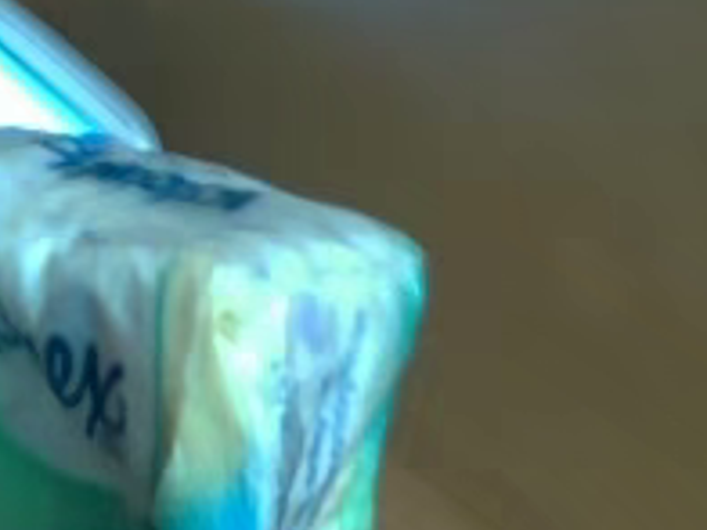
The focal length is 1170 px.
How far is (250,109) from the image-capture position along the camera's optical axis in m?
0.341

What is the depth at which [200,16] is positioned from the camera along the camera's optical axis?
12.73 inches

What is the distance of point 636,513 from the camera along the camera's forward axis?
1.287 feet

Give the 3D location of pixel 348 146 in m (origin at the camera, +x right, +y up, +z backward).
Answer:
(-0.002, 0.034, -0.335)

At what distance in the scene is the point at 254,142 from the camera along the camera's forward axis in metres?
0.349

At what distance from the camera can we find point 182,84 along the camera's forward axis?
1.132ft

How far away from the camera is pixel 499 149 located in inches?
12.29

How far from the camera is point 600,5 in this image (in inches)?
10.62

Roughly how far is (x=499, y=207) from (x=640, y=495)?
0.119 metres

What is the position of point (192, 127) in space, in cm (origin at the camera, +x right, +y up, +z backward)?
(-5.0, 4.2, -35.6)

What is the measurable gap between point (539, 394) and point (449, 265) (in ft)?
0.178

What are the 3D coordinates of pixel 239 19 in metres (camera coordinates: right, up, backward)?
(-0.032, 0.068, -0.318)

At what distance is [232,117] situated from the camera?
13.59 inches

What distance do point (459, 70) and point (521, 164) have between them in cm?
3.1

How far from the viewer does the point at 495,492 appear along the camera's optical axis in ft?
1.368
